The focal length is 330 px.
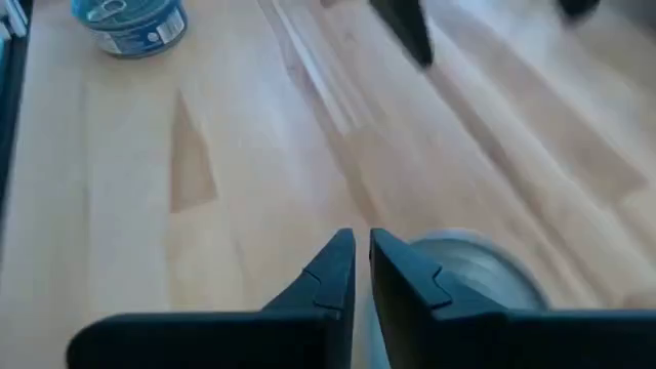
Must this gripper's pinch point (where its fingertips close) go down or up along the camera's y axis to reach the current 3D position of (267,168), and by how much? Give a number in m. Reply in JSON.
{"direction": "up", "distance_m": 0.030}

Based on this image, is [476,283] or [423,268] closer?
[423,268]

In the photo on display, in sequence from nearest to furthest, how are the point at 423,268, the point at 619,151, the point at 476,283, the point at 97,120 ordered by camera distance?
the point at 423,268 < the point at 476,283 < the point at 619,151 < the point at 97,120

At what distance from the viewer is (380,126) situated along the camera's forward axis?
0.806 feet

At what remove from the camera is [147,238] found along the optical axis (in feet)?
0.664

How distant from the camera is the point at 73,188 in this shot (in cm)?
22.1

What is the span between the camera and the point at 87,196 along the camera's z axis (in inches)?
8.58

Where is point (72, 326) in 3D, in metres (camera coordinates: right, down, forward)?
(-0.140, 0.075, 0.176)

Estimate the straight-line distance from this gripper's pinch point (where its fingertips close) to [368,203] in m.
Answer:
0.105

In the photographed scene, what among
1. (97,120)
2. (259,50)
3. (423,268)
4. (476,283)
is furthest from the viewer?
(259,50)

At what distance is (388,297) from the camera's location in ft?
0.264

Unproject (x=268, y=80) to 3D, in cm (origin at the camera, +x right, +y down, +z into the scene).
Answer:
(-5.4, -8.6, 27.3)

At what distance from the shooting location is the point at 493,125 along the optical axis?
0.805ft

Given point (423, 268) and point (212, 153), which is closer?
point (423, 268)

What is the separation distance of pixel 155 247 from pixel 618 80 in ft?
1.204

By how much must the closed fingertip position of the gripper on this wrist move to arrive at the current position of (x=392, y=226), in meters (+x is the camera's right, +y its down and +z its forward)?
(0.025, 0.006, 0.096)

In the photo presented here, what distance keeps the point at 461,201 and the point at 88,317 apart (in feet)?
0.743

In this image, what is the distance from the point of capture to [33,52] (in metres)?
0.297

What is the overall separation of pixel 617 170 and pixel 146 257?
0.310 m

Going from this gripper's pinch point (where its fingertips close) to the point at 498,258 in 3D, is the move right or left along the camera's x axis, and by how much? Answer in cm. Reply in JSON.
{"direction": "right", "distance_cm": 8.5}

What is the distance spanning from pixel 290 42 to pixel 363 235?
0.194 metres

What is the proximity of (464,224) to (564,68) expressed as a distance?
181 mm

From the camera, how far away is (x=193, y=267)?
7.60 inches

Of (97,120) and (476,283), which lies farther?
(97,120)

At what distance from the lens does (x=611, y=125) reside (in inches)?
9.63

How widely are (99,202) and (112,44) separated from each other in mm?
147

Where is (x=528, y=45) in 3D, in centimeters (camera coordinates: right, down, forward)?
(17.2, -12.4, 29.2)
